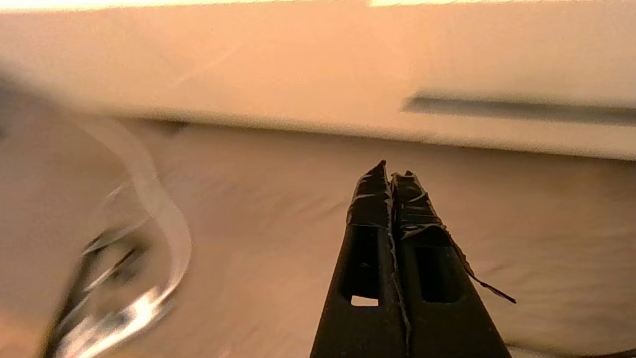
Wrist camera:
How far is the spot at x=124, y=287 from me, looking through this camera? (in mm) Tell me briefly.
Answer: The spot at x=124, y=287 sits 869 millimeters from the camera.
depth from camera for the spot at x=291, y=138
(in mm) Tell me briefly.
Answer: The camera is separated from the spot at x=291, y=138 by 816 millimeters.
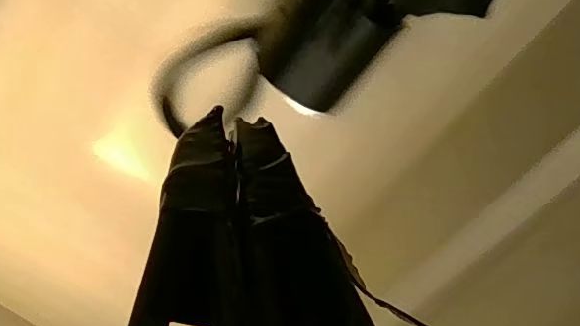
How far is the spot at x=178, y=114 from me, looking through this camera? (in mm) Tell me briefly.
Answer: The spot at x=178, y=114 sits 280 millimeters from the camera.
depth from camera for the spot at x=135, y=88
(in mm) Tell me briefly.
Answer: The camera is separated from the spot at x=135, y=88 by 274 millimeters.
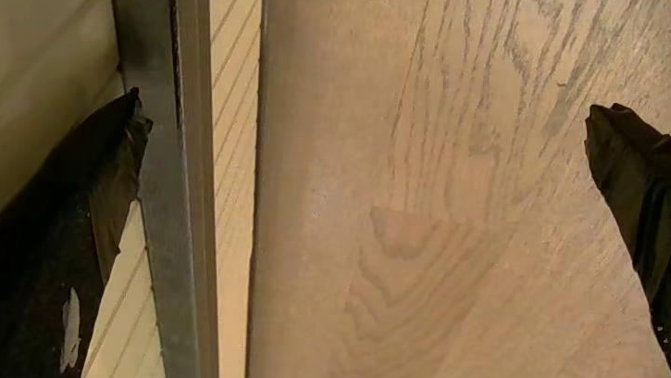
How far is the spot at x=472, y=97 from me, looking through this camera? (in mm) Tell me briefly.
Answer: The spot at x=472, y=97 sits 445 millimeters from the camera.
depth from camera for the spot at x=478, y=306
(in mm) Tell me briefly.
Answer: The camera is separated from the spot at x=478, y=306 by 637 millimeters.
